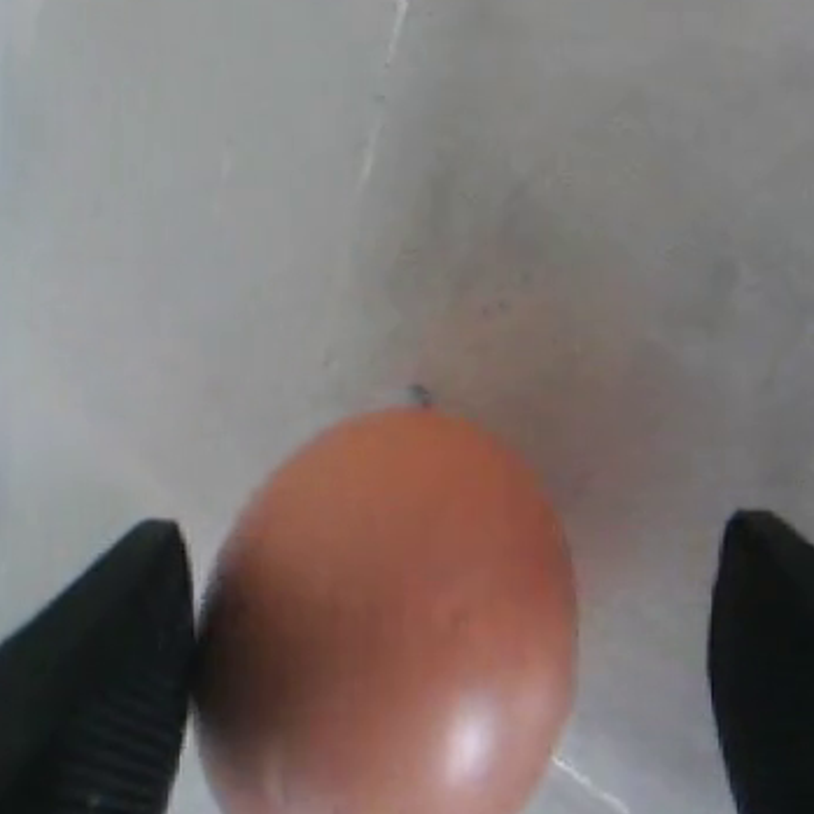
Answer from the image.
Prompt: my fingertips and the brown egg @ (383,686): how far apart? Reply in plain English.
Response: Close to 1.6 centimetres.

